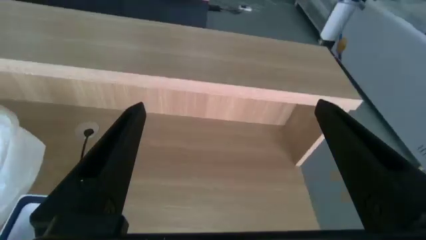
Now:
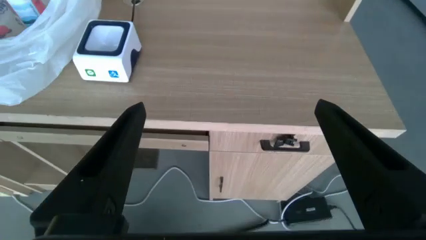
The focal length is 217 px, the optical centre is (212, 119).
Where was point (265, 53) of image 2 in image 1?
[219, 204]
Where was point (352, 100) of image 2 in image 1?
out of view
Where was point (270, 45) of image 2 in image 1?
[224, 193]
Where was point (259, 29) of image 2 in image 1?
[216, 170]
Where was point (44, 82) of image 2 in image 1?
out of view
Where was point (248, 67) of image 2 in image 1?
[199, 225]
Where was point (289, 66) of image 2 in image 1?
[242, 223]
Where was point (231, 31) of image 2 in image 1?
[187, 171]
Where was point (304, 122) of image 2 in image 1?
out of view
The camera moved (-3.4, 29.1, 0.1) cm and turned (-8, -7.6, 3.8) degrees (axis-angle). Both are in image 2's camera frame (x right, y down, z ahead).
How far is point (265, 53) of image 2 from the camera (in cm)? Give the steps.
Same point in image 1: (219, 204)
Lens distortion: small
With the camera's turn undone = (219, 204) rotated by (8, 7.6, -3.8) degrees = (252, 170)
Shift in y = 170 - 53 = 117 px
Pixels from centre = 170 - 119 = 51 px
Depth = (focal length * move down - pixels from centre * move ahead) / shift = (217 * 29.1 - 51 * 0.1) / 117 = (6314.7 - 5.1) / 117 = 6309.6 / 117 = 53.9 cm
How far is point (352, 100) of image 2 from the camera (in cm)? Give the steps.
Same point in image 1: out of view, so can't triangulate
Depth by eye: about 47.2 cm
